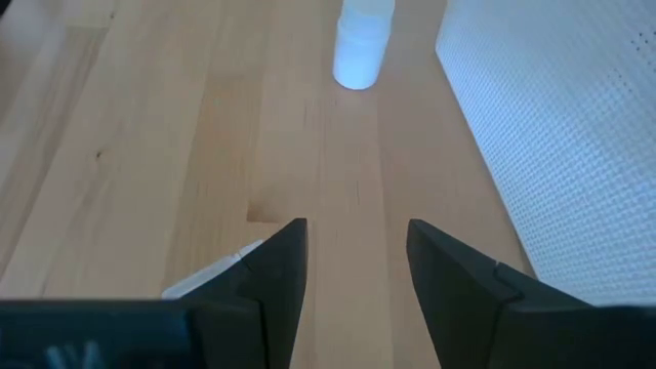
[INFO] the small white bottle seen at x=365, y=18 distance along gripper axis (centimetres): 15
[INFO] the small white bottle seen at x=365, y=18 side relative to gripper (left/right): right
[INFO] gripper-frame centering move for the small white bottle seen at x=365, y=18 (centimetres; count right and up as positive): [1, 8]
